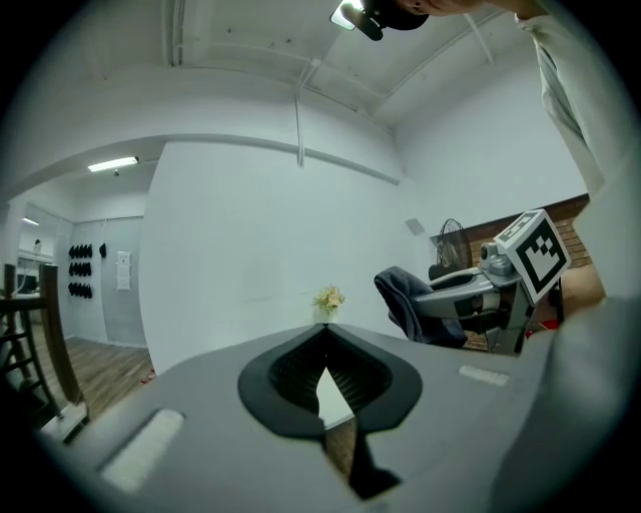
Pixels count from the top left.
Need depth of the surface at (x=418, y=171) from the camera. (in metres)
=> roughly 1.549 m
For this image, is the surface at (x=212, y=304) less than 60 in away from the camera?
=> yes
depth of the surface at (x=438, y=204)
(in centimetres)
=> roughly 139.5 cm
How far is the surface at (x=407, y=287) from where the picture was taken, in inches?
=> roughly 6.8 in
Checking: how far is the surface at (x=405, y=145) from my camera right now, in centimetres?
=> roughly 164.6 cm
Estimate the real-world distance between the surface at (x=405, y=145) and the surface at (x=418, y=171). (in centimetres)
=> roughly 47.3 cm
